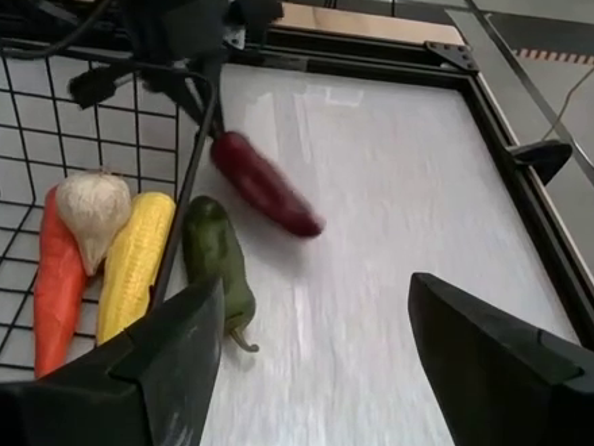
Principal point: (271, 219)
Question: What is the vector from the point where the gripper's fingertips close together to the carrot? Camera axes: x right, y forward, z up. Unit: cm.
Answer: (-15.0, 18.0, -2.5)

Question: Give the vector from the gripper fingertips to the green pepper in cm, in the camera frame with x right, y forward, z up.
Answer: (-5.5, 21.8, 0.4)

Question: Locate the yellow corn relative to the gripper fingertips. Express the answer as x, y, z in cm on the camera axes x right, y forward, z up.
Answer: (-10.5, 19.5, -0.7)

